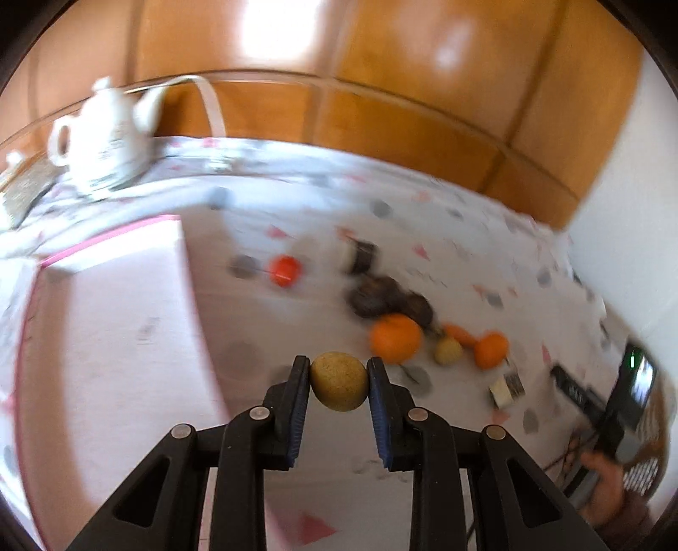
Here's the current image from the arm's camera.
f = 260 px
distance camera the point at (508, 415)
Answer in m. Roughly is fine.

0.20

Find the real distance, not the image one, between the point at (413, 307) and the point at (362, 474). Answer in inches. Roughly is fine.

6

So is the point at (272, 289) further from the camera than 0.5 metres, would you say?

No.

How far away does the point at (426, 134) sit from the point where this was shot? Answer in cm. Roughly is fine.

40

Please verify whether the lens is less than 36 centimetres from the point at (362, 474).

Yes.

